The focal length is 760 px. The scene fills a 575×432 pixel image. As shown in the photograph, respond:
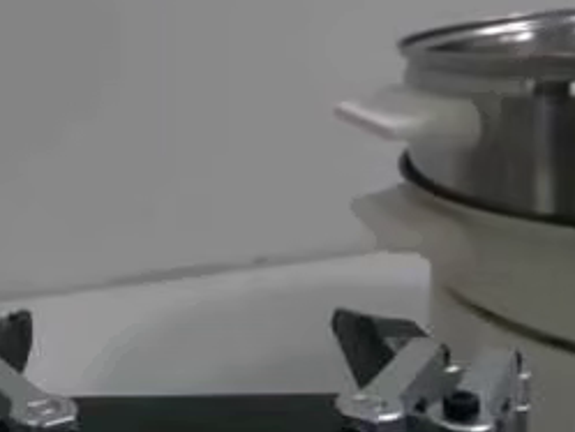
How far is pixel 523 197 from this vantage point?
0.363m

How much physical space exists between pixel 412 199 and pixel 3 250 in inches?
17.52

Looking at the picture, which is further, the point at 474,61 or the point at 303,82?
the point at 303,82

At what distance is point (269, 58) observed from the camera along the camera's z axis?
703 mm

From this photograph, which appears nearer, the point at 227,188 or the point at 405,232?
the point at 405,232

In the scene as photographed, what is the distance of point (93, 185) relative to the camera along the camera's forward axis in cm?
70.6

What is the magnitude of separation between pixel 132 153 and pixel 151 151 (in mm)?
18

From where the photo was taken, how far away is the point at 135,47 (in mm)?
676

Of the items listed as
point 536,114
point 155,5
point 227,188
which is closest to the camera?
point 536,114

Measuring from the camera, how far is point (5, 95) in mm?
666

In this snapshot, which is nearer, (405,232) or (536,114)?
(536,114)

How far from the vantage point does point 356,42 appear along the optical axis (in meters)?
0.714

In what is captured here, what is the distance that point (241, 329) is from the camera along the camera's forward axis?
0.632 metres

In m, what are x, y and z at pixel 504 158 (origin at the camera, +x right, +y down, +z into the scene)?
(0.095, -0.027, 0.364)

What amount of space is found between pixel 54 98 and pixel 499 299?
44.8cm

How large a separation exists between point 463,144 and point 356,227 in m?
0.390

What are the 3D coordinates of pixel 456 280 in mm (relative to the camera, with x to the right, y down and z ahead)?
(84, 32, 418)

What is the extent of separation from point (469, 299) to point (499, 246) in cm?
4.4

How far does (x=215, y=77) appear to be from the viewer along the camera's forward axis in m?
0.699

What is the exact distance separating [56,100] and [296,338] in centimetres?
30.3

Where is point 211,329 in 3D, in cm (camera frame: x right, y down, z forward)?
(-6.5, 9.2, 63.5)

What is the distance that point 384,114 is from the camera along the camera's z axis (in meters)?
0.388

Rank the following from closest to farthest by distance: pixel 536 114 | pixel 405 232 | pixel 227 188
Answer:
1. pixel 536 114
2. pixel 405 232
3. pixel 227 188
